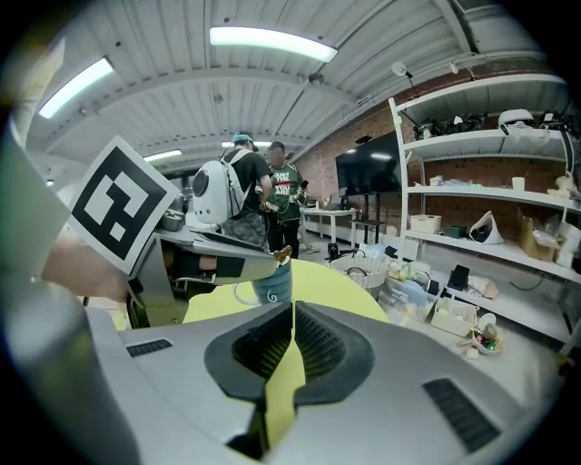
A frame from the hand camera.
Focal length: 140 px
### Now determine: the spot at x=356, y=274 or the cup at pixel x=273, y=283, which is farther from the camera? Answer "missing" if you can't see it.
The spot at x=356, y=274

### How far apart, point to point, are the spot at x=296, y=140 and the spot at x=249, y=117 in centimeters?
182.4 centimetres

